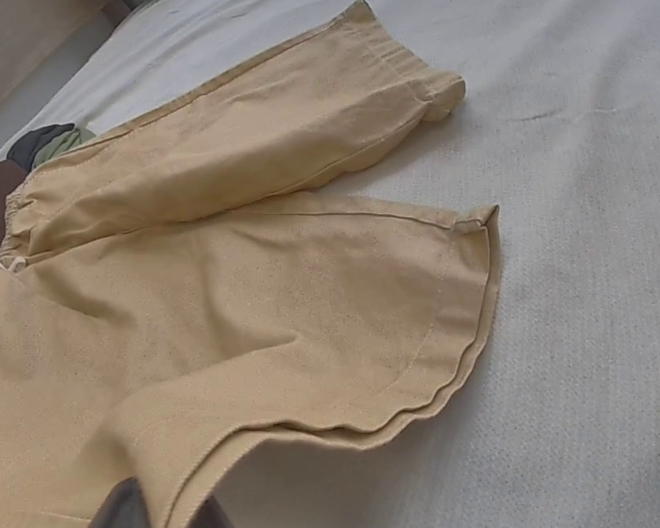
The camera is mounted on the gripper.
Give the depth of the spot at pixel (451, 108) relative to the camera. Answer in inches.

9.9 inches

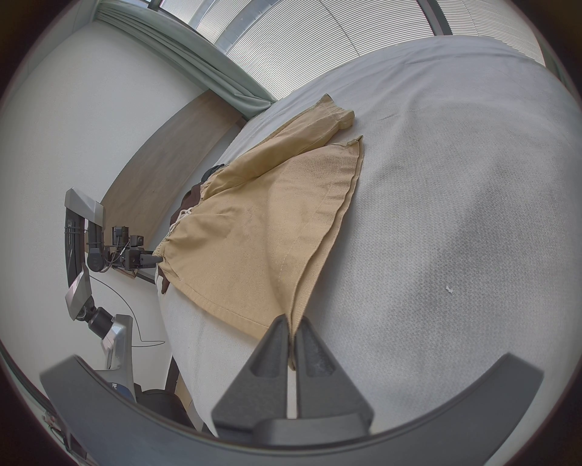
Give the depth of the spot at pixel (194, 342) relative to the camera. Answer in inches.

7.3 inches

